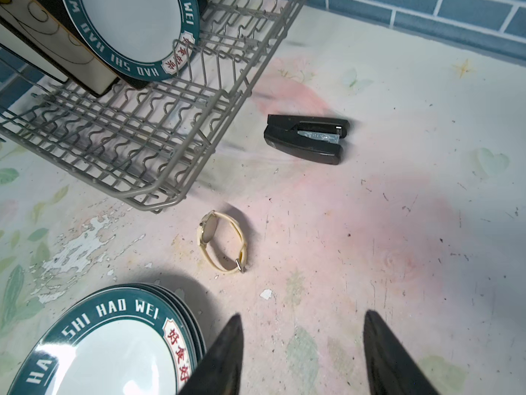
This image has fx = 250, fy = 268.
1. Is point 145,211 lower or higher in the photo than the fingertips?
Higher.
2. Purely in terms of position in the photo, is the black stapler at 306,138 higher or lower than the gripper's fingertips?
Higher.
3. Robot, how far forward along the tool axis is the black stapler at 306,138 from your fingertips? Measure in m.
~0.234 m.
